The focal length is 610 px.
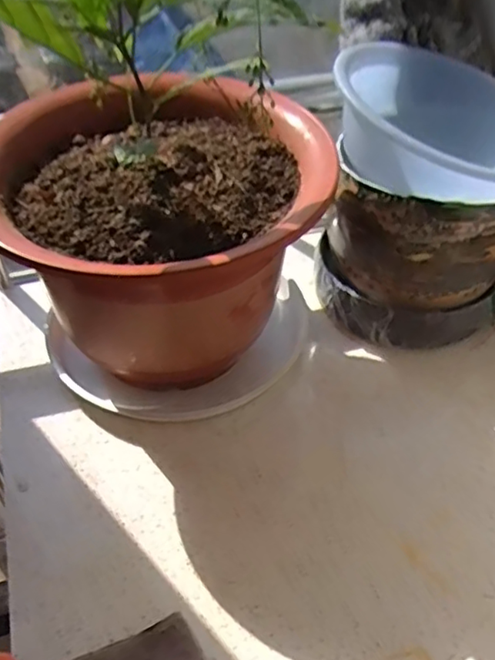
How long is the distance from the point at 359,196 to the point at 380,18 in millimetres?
220

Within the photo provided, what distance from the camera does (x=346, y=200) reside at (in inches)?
24.83

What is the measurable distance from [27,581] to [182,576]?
13.2cm

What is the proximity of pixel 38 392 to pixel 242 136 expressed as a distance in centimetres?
33.8

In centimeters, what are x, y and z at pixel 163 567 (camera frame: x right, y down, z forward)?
(-7.2, 20.3, 51.2)

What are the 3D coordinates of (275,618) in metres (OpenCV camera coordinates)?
(0.023, 0.233, 0.482)

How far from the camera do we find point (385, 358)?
0.68m

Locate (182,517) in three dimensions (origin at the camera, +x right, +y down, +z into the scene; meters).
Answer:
(-0.059, 0.169, 0.546)

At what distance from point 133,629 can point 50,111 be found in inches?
18.79

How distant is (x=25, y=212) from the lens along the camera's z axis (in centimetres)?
53.3

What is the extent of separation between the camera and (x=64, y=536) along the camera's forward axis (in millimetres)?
536

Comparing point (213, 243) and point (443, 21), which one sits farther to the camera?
point (443, 21)

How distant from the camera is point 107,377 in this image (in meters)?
0.64

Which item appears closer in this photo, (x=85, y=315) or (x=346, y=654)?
(x=346, y=654)

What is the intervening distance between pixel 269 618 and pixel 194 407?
22.2 centimetres

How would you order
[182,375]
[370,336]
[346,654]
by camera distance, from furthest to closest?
[370,336] > [182,375] > [346,654]

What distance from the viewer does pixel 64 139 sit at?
61.5 centimetres

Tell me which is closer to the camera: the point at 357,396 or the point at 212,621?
the point at 212,621

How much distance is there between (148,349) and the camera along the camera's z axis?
1.849 ft

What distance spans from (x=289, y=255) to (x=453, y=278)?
0.20 meters

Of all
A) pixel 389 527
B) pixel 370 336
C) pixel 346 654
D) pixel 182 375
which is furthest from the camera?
pixel 370 336

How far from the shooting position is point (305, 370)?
2.145ft

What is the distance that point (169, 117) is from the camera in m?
0.64
